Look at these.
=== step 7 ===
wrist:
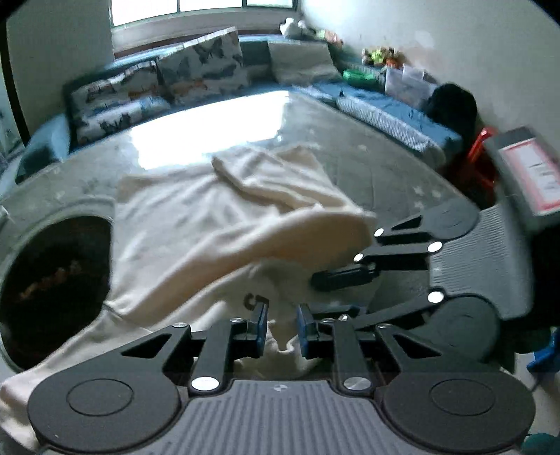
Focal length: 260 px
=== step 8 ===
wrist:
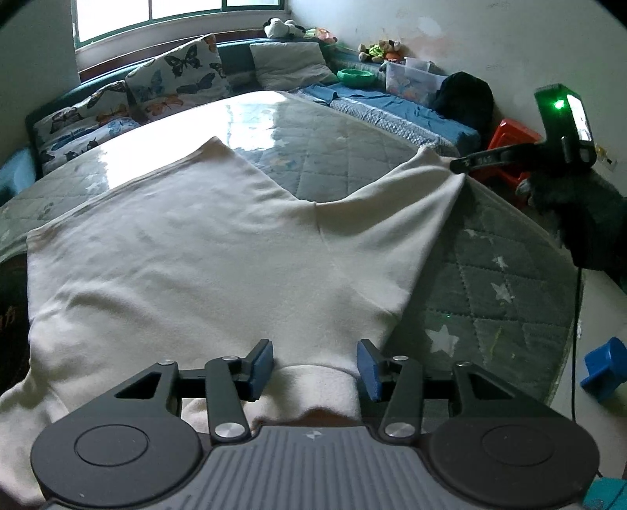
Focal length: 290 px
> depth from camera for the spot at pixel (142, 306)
0.184m
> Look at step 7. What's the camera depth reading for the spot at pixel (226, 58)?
1.443m
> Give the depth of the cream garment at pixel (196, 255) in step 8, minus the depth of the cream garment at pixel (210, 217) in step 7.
-0.063m
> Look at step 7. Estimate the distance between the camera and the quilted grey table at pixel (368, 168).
0.372m
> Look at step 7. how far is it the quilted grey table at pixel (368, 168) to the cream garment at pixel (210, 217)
0.247m
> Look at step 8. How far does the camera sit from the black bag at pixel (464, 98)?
1.332m
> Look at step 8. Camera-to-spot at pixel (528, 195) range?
0.243m
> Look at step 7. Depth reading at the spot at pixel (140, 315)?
0.193m
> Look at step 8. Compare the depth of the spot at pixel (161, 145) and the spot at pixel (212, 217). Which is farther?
the spot at pixel (161, 145)
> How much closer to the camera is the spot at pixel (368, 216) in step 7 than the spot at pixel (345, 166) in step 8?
0.089m
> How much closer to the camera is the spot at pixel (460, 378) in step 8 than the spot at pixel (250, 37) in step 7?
1.492m
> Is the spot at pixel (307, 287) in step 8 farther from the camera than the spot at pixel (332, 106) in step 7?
no
